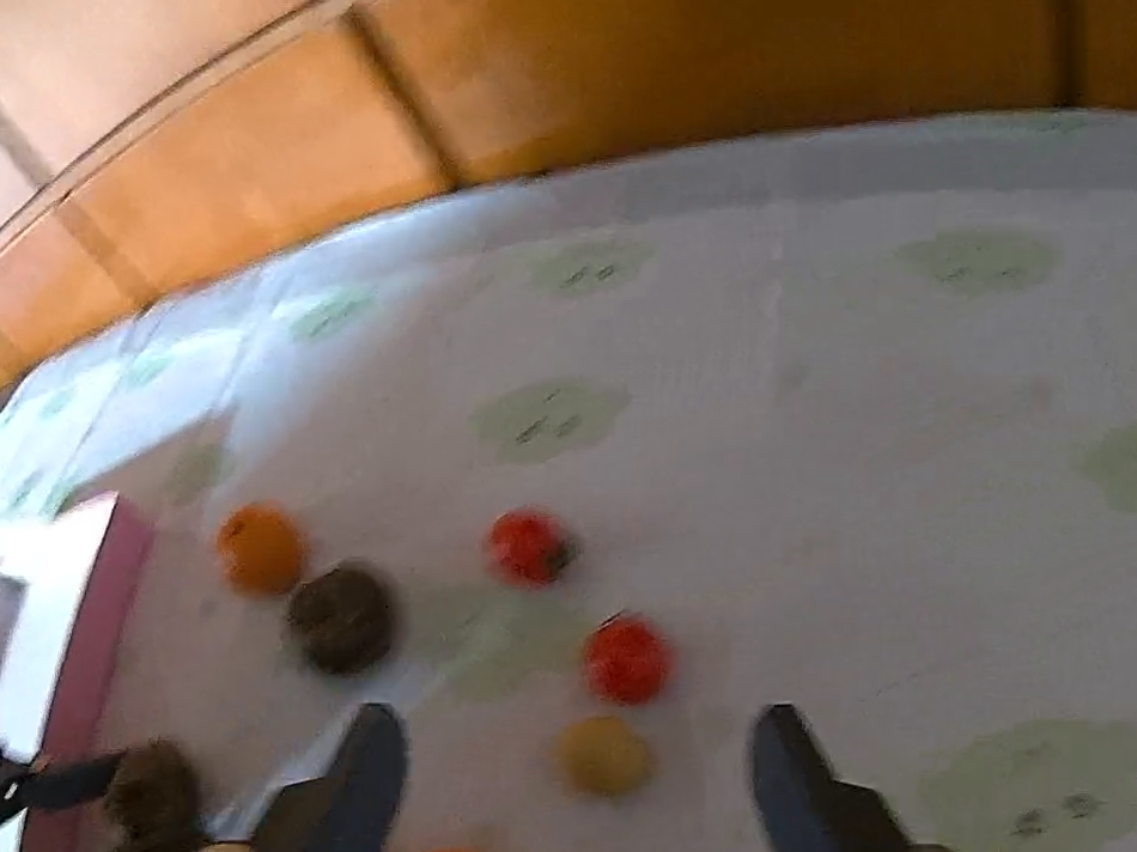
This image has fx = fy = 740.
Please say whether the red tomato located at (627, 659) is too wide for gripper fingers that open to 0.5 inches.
Yes
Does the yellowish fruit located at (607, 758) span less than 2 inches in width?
Yes
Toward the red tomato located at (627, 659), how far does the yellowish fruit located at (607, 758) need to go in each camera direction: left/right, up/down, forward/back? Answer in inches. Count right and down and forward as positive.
0.2, -1.0, 0.5
